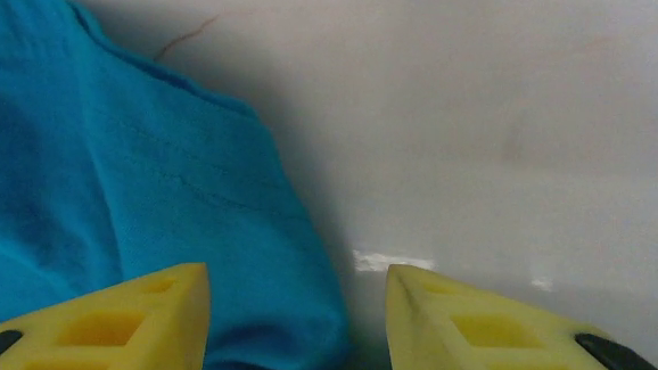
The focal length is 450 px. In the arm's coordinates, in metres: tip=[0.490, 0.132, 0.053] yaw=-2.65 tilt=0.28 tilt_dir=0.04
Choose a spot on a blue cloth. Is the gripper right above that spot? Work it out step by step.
Blue cloth: pixel (95, 171)
Where the gripper would land: (327, 209)
Gap right in the picture: about -0.069 m
Gap up in the picture: about 0.006 m
Picture right, in the arm's axes = (cos(yaw), sin(yaw)) = (cos(-2.65), sin(-2.65)) = (-0.882, -0.472)
Picture up, in the arm's axes = (-sin(yaw), cos(yaw)) = (0.472, -0.882)
Move = gap right * picture right + gap up * picture up = -0.069 * (-0.882, -0.472) + 0.006 * (0.472, -0.882) = (0.064, 0.027) m
Target = tip + move = (0.490, 0.132) + (0.064, 0.027) = (0.554, 0.159) m
Distance to move = sqrt(0.064^2 + 0.027^2) = 0.069 m
Lined up (within 0.02 m)? 0.069 >= 0.02, so no
